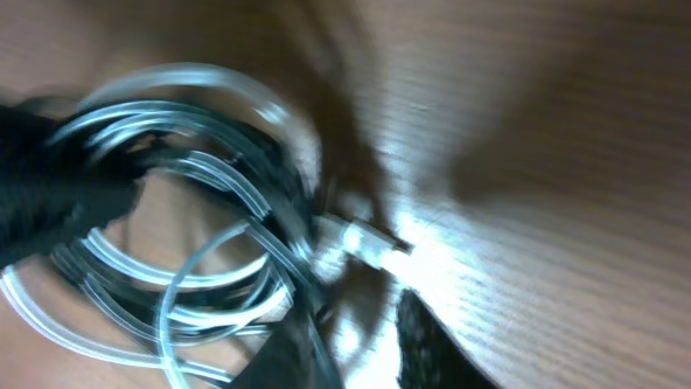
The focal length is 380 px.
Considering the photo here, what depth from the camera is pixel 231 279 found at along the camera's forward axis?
145 mm

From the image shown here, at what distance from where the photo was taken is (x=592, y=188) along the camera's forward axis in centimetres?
10.2

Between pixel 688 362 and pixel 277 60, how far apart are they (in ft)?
0.50

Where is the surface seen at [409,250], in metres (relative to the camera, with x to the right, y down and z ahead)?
(0.021, 0.019, 0.127)

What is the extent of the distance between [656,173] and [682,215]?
0.01 meters

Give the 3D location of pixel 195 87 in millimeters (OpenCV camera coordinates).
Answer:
(-56, -40, 140)

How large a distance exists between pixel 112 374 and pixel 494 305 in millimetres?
224

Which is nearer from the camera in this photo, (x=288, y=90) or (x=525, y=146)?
(x=525, y=146)

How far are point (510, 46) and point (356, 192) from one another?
0.205 ft

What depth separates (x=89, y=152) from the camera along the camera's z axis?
9.6 cm

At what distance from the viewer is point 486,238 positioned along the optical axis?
0.381 ft

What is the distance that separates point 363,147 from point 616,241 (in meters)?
0.08

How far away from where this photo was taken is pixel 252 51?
5.05 inches

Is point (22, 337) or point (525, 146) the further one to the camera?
point (22, 337)

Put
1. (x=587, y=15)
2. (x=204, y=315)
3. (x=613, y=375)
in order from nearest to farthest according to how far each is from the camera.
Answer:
1. (x=587, y=15)
2. (x=613, y=375)
3. (x=204, y=315)

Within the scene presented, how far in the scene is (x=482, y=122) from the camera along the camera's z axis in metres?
0.11

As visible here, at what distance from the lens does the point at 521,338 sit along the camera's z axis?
0.12 meters

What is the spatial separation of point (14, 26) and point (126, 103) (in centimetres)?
13.0

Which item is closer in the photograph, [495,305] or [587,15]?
[587,15]

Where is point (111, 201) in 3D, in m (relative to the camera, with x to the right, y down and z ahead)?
(-0.061, 0.002, 0.098)

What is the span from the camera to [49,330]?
0.778 ft

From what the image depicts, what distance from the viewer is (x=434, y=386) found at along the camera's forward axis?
60 millimetres

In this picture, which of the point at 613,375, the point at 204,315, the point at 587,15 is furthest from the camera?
the point at 204,315
